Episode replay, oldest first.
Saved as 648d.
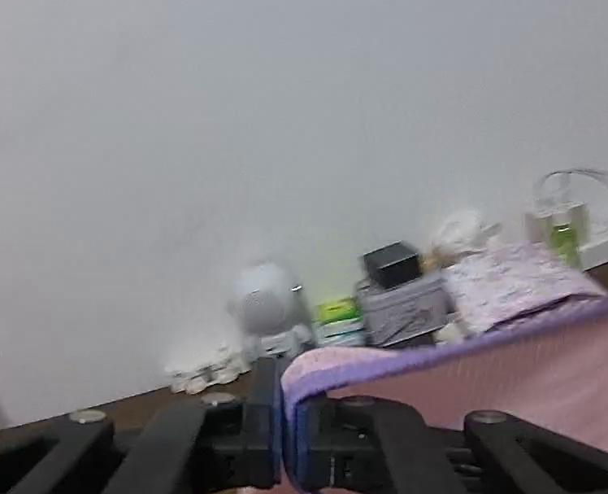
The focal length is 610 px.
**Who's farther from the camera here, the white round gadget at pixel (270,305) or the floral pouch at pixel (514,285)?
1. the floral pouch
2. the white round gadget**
2.

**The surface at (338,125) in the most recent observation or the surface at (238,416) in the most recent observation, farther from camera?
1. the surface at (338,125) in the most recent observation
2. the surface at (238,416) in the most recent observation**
1.

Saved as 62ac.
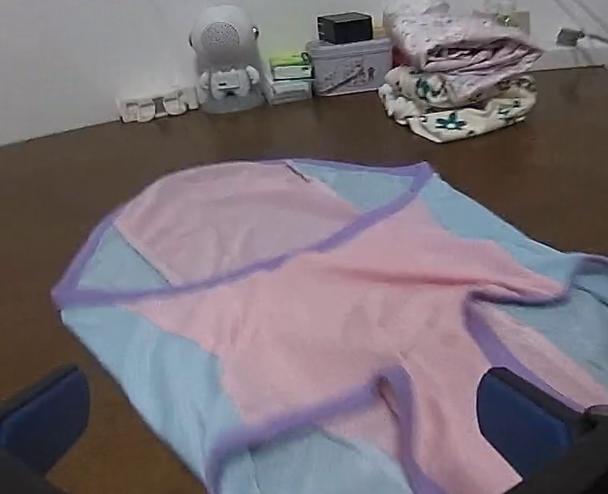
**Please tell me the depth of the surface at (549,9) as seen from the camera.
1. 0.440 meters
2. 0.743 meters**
2.

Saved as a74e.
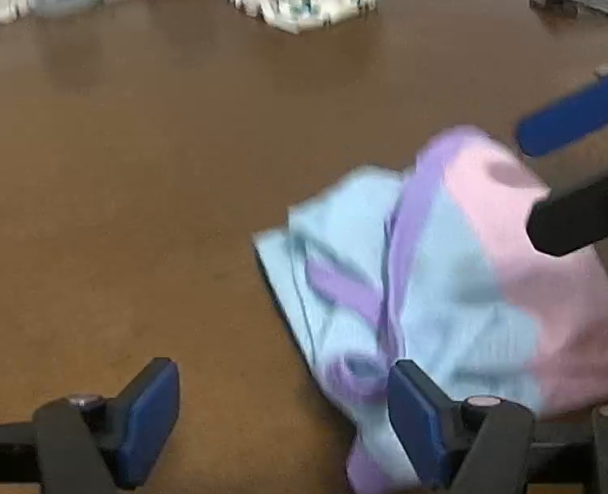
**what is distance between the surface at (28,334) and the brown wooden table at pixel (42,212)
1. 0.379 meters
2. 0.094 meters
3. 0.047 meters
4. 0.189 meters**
2.

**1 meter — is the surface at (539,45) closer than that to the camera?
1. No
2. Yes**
2.

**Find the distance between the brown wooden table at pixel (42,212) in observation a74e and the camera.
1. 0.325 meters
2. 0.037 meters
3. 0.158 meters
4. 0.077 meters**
1.

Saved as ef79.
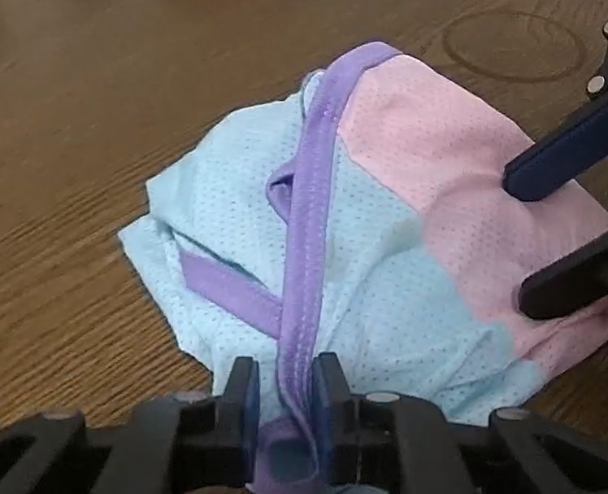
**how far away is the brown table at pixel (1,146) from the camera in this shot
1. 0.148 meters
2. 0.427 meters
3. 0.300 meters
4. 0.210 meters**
3.

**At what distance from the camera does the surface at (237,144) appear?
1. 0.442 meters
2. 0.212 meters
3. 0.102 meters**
2.

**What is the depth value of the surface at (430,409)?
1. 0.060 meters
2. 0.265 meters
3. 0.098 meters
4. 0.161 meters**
3.

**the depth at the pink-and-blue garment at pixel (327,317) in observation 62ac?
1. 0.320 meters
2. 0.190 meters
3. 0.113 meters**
1.

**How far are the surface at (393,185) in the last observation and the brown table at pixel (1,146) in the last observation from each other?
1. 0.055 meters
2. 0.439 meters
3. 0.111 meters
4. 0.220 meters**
4.

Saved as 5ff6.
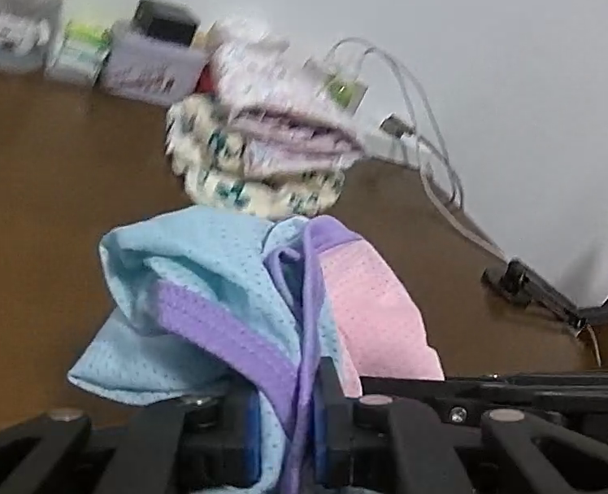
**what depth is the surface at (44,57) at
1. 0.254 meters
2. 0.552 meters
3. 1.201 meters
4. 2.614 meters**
2.

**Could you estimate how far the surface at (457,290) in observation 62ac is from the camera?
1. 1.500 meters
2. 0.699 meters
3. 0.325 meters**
3.

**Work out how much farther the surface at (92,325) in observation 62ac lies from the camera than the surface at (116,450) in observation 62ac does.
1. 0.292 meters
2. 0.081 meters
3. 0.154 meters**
2.

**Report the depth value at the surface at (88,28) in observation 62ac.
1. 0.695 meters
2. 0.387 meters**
1.

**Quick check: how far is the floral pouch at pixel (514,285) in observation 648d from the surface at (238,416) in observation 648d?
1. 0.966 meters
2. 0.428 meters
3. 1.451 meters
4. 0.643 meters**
2.

